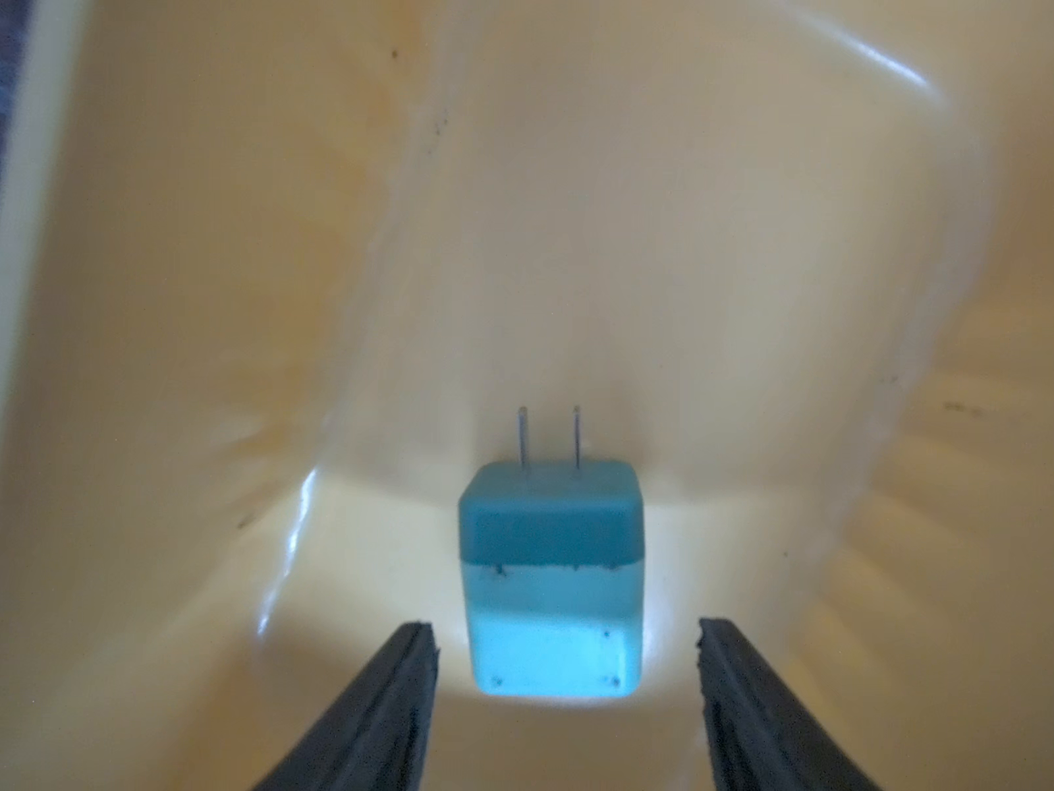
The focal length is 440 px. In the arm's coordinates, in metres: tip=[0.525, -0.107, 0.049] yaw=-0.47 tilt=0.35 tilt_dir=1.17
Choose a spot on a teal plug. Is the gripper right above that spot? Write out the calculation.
Teal plug: pixel (553, 548)
Where the gripper would land: (565, 637)
Offset right in the picture ≈ -0.002 m
Offset up in the picture ≈ 0.020 m
Picture right, in the arm's axes = (cos(yaw), sin(yaw)) = (cos(-0.47), sin(-0.47)) = (0.892, -0.453)
Picture up, in the arm's axes = (-sin(yaw), cos(yaw)) = (0.453, 0.892)
Move = offset right × picture right + offset up × picture up = -0.002 × (0.892, -0.453) + 0.020 × (0.453, 0.892) = (0.007, 0.019) m
Target = tip + move = (0.525, -0.107) + (0.007, 0.019) = (0.532, -0.088) m
Distance to move = √(0.007² + 0.019²) = 0.02025 m
Lined up (within 0.02 m)? 0.02025 ≥ 0.02, so no
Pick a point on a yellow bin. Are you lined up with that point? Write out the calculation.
Yellow bin: pixel (618, 205)
Where the gripper would land: (565, 637)
Offset right in the picture ≈ 0.012 m
Offset up in the picture ≈ 0.090 m
Picture right, in the arm's axes = (cos(yaw), sin(yaw)) = (cos(-0.47), sin(-0.47)) = (0.892, -0.453)
Picture up, in the arm's axes = (-sin(yaw), cos(yaw)) = (0.453, 0.892)
Move = offset right × picture right + offset up × picture up = 0.012 × (0.892, -0.453) + 0.090 × (0.453, 0.892) = (0.051, 0.075) m
Target = tip + move = (0.525, -0.107) + (0.051, 0.075) = (0.576, -0.032) m
Distance to move = √(0.051² + 0.075²) = 0.091 m
Lined up (within 0.02 m)? 0.091 ≥ 0.02, so no
